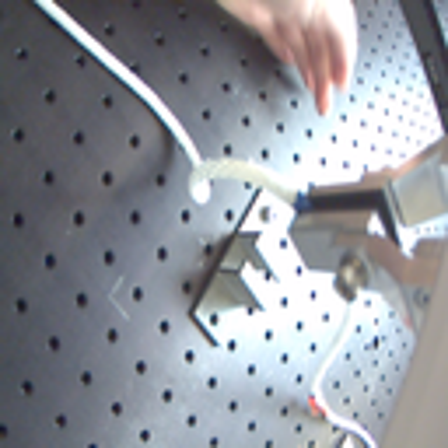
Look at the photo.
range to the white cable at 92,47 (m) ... 0.189
